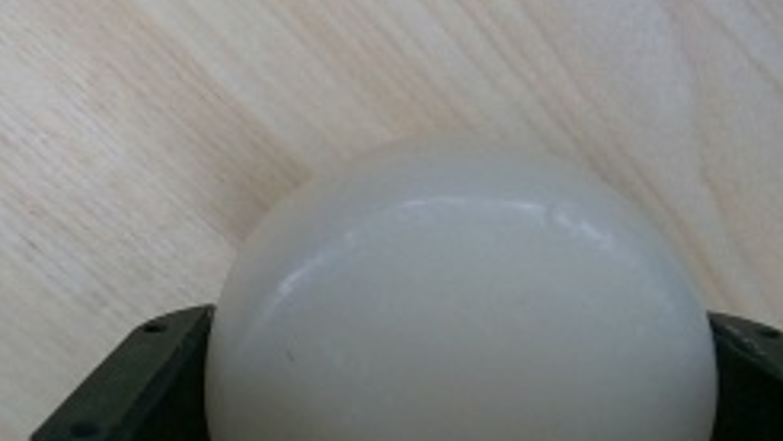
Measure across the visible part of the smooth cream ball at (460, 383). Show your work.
Physical size ≈ 5.8 cm
Opposite edges: (209, 383), (714, 383)
Apparent size = 714 - 209 = 505 px
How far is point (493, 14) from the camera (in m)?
0.124
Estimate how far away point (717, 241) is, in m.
0.139
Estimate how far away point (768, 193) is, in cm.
13.7
